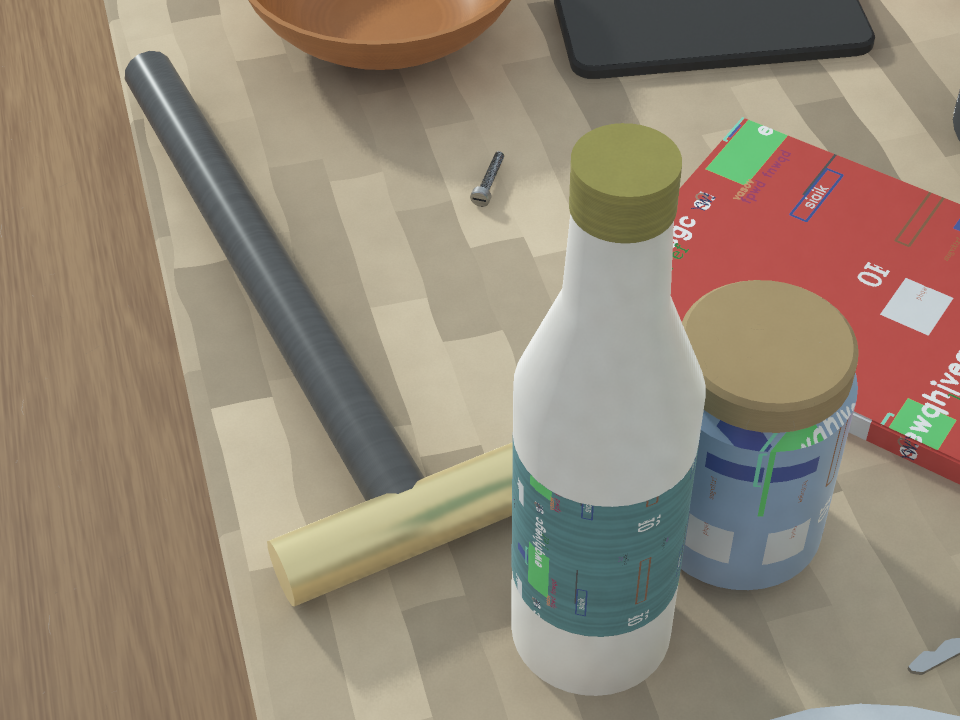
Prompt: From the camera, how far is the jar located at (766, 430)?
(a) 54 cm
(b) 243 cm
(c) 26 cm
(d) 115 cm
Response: (a) 54 cm

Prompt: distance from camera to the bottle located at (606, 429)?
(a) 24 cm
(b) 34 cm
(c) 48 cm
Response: (c) 48 cm

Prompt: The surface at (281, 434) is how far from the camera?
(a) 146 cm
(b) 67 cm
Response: (b) 67 cm

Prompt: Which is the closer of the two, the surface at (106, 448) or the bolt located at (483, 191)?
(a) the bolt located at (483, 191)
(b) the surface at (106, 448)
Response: (a) the bolt located at (483, 191)

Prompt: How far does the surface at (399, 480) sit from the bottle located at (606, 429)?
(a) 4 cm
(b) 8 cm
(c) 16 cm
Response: (c) 16 cm

